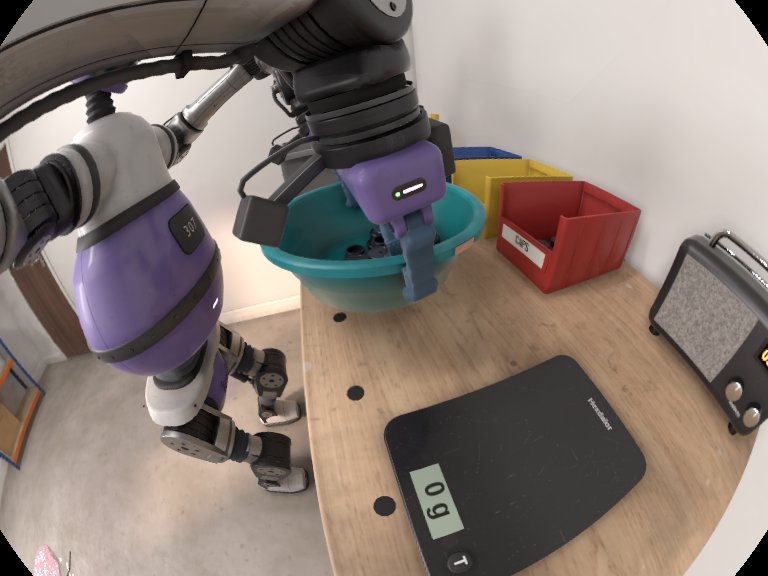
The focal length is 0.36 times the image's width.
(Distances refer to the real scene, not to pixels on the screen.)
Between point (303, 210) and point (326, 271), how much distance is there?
7.95 inches

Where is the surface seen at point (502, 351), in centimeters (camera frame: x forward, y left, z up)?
(28.9, -13.6, -7.3)

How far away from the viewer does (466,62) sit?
2.313 ft

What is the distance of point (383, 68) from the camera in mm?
94

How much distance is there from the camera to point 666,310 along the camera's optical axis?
0.224 meters

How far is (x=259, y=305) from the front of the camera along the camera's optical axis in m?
1.661

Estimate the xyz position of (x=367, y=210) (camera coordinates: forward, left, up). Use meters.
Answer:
(0.134, 0.008, 0.039)

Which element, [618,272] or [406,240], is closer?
[406,240]

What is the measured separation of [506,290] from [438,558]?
1.127ft

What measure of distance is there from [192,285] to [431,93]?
122.5 cm

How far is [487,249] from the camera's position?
1.535 ft

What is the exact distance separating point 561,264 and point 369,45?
35.3 cm

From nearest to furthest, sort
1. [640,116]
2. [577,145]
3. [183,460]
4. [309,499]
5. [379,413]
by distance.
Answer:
1. [379,413]
2. [640,116]
3. [577,145]
4. [309,499]
5. [183,460]

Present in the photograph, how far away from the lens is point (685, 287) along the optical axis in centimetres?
19.0

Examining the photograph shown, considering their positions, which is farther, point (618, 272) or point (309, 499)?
point (309, 499)

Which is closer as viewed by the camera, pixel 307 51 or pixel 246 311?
pixel 307 51

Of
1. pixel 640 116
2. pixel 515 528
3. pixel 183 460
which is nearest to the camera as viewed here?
pixel 515 528

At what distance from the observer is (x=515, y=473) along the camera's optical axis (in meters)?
0.166

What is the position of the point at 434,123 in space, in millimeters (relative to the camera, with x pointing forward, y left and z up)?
(143, -31, 99)

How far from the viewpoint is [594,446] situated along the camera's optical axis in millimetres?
164

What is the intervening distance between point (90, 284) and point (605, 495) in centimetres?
69.2

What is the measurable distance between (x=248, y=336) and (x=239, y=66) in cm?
150.4

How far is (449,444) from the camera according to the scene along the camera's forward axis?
0.647 feet
